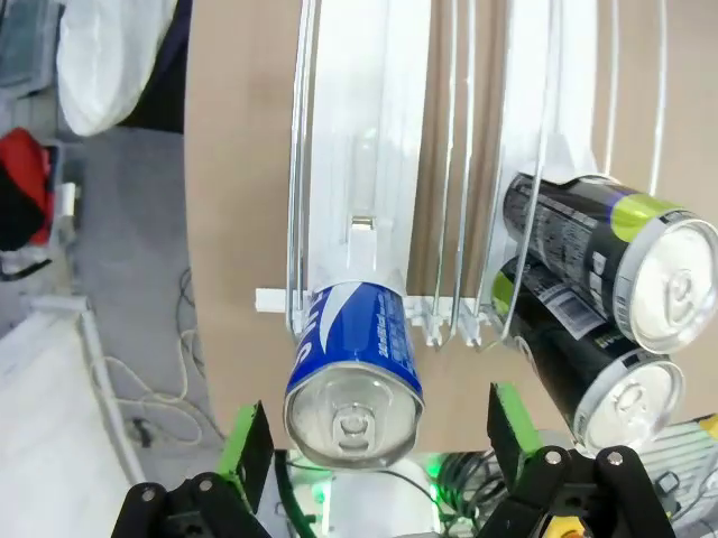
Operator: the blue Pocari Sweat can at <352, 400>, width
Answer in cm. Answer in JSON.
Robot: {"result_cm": 4.4}
